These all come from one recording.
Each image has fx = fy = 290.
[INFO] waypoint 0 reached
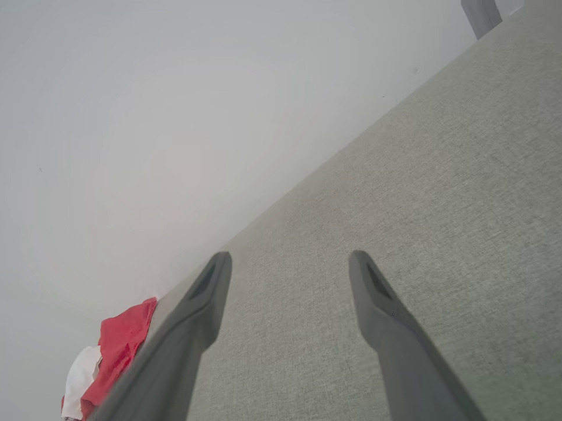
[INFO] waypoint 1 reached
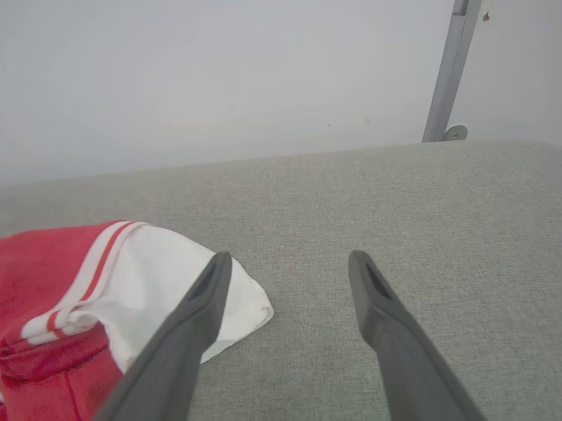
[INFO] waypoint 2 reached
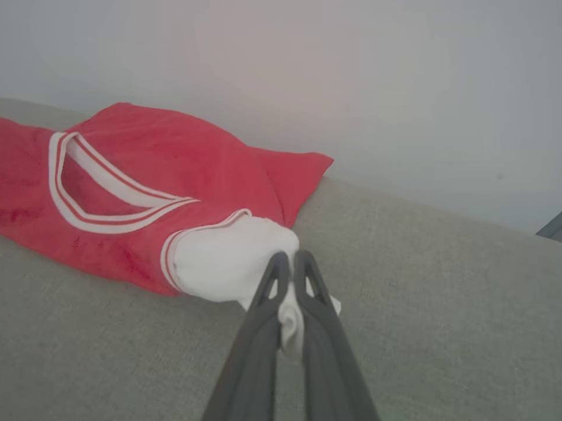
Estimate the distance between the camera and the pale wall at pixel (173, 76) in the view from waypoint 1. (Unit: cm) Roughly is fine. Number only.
45
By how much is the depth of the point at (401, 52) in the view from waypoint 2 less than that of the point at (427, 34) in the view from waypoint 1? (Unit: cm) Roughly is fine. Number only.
9
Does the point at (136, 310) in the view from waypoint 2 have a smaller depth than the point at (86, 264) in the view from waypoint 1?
no
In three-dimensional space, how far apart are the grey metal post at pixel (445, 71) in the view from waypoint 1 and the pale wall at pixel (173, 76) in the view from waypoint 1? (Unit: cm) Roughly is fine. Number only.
44
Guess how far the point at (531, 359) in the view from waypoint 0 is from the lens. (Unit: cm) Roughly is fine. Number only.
13
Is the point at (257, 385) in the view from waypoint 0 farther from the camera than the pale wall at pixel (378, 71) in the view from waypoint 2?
no
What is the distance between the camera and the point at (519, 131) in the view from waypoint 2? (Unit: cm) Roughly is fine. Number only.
36
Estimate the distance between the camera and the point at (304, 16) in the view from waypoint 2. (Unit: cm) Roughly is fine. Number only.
33
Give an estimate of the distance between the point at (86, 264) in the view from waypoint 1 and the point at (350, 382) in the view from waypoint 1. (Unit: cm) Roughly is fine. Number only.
18
